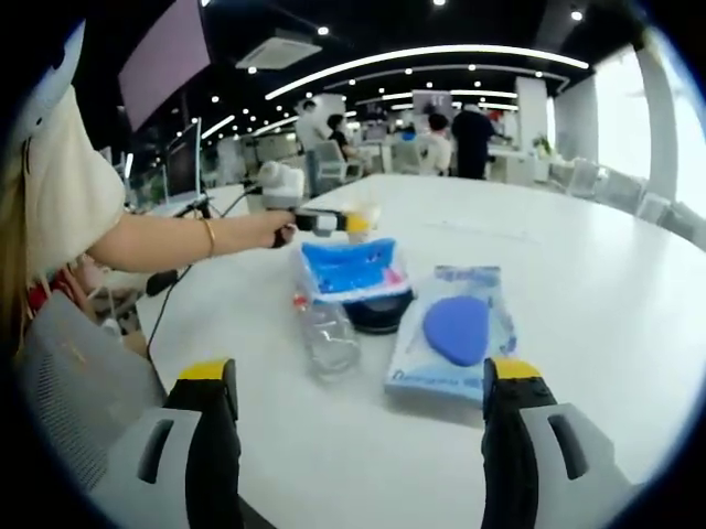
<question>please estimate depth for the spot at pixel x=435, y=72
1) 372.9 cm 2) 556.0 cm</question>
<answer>1) 372.9 cm</answer>
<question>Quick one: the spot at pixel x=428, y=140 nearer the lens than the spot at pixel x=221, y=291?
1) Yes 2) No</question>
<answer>2) No</answer>
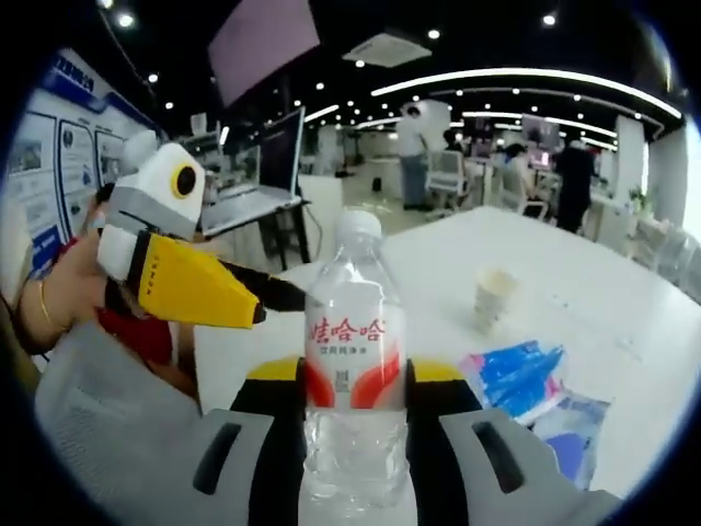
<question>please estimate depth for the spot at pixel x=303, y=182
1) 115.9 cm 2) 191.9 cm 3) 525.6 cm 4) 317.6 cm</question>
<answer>2) 191.9 cm</answer>
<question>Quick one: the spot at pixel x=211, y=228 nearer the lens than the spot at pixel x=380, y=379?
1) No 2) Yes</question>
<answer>1) No</answer>
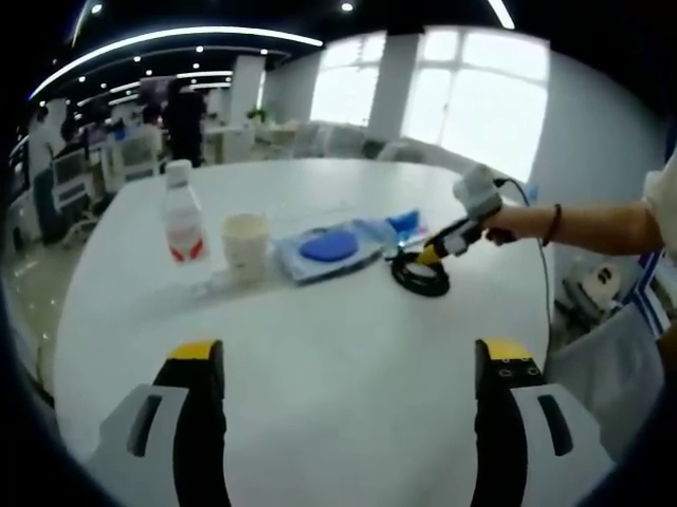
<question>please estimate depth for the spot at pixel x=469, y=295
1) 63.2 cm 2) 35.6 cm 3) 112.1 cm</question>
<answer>2) 35.6 cm</answer>
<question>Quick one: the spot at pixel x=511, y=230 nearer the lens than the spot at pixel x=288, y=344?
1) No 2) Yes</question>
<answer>1) No</answer>
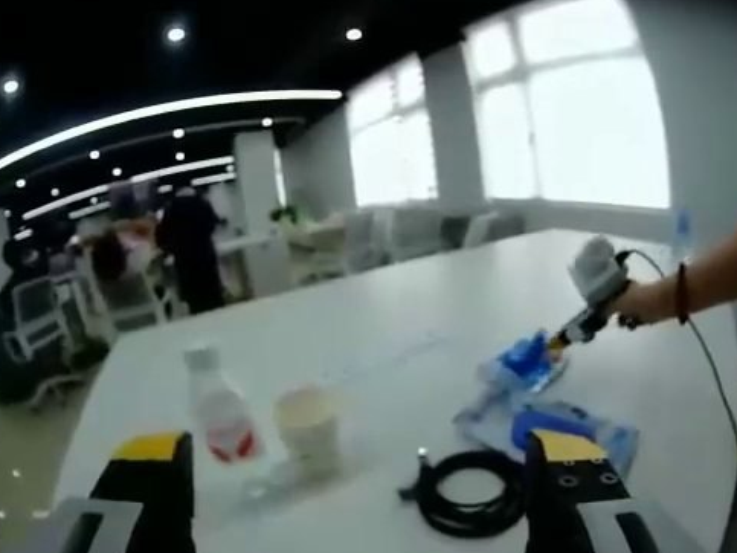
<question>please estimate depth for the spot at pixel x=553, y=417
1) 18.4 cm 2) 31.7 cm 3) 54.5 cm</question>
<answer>2) 31.7 cm</answer>
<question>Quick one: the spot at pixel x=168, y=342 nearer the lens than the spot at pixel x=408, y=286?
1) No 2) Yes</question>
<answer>2) Yes</answer>
